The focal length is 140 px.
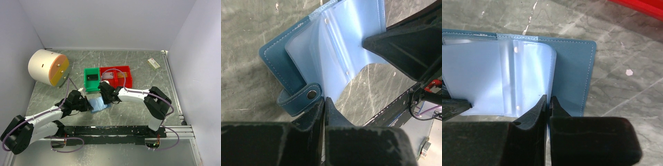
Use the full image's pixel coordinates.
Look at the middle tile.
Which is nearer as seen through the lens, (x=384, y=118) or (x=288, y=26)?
(x=288, y=26)

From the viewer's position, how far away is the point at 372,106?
26.8 centimetres

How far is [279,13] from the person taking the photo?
119 mm

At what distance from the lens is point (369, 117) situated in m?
0.274

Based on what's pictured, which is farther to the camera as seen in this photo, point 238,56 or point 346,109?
point 346,109

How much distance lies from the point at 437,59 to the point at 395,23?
145 millimetres

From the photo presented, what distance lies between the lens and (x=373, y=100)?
10.42 inches

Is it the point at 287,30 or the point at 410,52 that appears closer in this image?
the point at 287,30

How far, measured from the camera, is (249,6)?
0.105 metres

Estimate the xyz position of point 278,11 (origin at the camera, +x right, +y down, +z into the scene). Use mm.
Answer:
(-46, -65, 118)

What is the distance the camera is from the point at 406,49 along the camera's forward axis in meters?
0.141

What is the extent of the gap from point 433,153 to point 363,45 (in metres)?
1.013

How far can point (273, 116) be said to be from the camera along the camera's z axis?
14.3 cm

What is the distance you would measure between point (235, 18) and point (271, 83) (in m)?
0.059

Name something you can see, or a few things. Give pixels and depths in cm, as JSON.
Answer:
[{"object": "snap strap", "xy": [302, 98], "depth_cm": 11.3}]

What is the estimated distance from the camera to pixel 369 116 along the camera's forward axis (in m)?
0.274

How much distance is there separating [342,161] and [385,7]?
24.1cm

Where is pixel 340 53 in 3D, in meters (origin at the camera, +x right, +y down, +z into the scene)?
(0.011, -0.036, 0.162)
